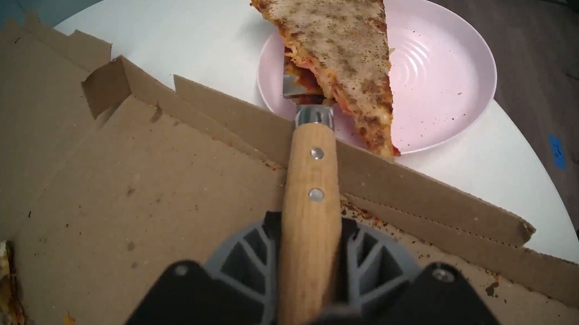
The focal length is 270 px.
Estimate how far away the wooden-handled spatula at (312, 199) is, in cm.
12.3
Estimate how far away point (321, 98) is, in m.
0.19
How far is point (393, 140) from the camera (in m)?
0.19
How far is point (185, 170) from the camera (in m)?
0.19
